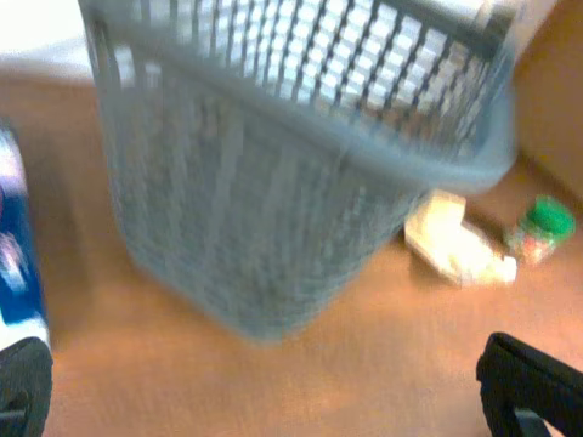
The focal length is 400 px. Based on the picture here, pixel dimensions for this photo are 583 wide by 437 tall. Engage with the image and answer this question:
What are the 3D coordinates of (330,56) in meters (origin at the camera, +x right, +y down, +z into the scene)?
(0.057, -0.237, 0.577)

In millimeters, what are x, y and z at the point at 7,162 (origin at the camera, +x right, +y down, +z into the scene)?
(-276, -55, 374)

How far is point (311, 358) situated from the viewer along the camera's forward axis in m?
0.402

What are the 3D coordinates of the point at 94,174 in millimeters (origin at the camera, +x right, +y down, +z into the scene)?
(-241, -54, 474)

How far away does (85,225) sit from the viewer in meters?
0.421

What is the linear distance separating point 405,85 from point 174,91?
40.6 centimetres

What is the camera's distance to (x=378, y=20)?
0.526m

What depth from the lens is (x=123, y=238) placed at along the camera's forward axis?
0.385 meters

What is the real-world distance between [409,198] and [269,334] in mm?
226

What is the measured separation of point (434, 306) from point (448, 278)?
0.068 metres

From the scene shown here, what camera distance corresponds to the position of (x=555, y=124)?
92.6cm

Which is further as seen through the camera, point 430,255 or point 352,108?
point 352,108

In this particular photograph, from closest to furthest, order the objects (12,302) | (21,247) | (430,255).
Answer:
(12,302)
(21,247)
(430,255)

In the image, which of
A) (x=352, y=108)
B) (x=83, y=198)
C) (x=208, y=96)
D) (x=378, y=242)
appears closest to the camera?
(x=208, y=96)

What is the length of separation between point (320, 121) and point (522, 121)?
101.4cm

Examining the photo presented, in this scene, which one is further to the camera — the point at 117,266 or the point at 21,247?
the point at 117,266

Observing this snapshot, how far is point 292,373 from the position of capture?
38.5cm

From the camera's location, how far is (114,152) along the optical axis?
0.299m

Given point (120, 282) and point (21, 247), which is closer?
point (21, 247)

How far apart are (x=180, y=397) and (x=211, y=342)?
5.8 cm

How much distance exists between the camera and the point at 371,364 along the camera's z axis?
42.1 cm

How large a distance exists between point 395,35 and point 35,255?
0.499 meters

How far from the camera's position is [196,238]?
0.316m
